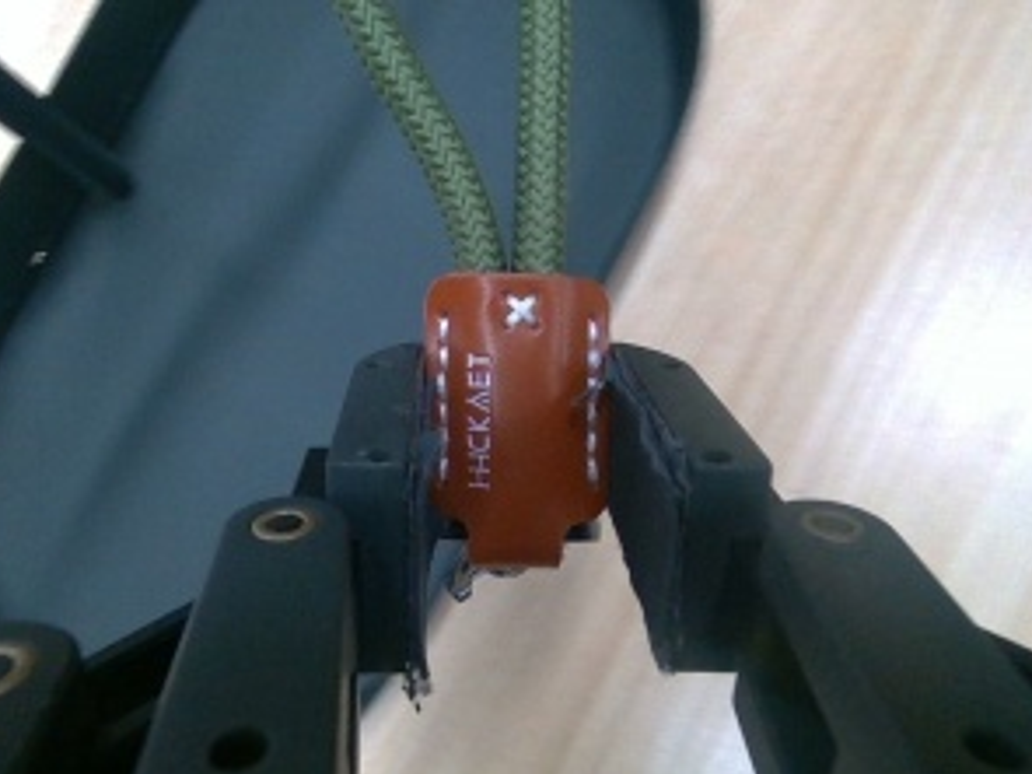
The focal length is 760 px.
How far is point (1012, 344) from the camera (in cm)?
22.2
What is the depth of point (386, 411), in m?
0.092
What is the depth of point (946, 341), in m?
0.223
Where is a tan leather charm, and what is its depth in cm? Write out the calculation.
Pixel: (516, 323)
Endpoints: (516, 274), (516, 565)
Size in the image = 565 - 274 = 291 px
True size ≈ 4.0 cm
Distance from the camera = focal length * true size / size in the image = 760 * 4.0 / 291 = 10.4 cm
